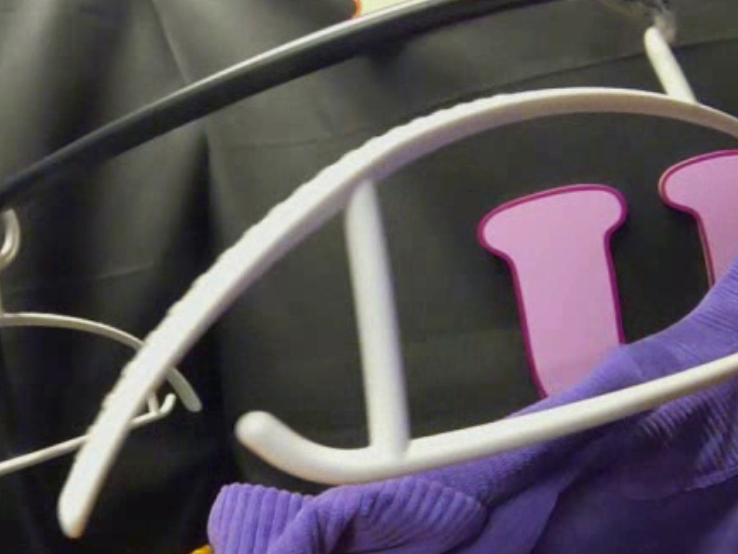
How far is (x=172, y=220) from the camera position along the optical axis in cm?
60.0

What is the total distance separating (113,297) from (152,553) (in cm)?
31.1

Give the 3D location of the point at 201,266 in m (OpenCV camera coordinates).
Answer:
(-0.196, -0.015, 0.622)

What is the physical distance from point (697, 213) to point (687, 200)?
1.8cm

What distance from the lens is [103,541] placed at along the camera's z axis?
1.365ft

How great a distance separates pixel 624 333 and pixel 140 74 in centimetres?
68.2

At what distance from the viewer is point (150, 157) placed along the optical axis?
0.595 metres

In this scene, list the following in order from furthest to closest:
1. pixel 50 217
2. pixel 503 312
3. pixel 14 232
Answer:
pixel 503 312, pixel 50 217, pixel 14 232

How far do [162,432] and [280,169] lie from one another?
1.218 feet

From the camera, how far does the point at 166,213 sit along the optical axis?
0.593 meters

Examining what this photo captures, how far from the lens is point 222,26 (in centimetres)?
67.3

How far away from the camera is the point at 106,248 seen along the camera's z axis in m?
0.516

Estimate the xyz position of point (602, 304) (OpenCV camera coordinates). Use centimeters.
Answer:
(24.8, 2.9, 53.9)

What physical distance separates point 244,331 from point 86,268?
22.1 cm

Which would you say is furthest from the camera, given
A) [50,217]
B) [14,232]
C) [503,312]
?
[503,312]

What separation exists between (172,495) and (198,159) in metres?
0.462

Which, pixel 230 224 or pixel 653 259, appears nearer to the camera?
pixel 653 259

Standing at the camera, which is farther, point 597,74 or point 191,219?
point 191,219

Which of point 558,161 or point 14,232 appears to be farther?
point 558,161

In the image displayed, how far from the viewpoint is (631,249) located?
1.724ft

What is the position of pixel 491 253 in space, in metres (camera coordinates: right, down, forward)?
(0.134, -0.029, 0.583)

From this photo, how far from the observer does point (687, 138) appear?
47.0 cm

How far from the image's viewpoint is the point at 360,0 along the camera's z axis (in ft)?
1.951
